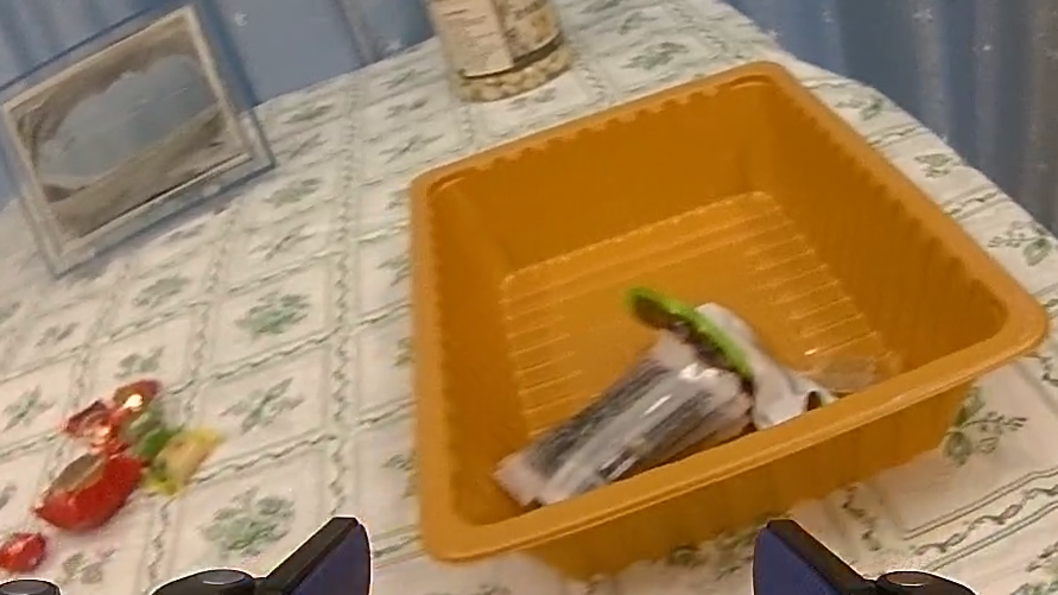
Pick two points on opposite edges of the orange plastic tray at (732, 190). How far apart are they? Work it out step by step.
Actual span ≈ 21.1 cm
Edge pixels: (417, 406), (953, 223)
Apparent span = sqrt((953 - 417)^2 + (406 - 223)^2) = 566 px
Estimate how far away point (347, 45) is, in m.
0.889
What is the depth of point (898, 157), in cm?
47.1
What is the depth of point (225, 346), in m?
0.520
